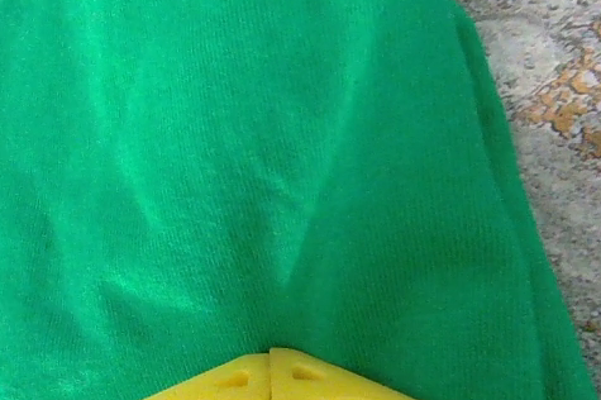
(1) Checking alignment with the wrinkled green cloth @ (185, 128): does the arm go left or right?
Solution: left
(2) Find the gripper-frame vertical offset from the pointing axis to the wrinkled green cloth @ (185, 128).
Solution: up by 37 mm
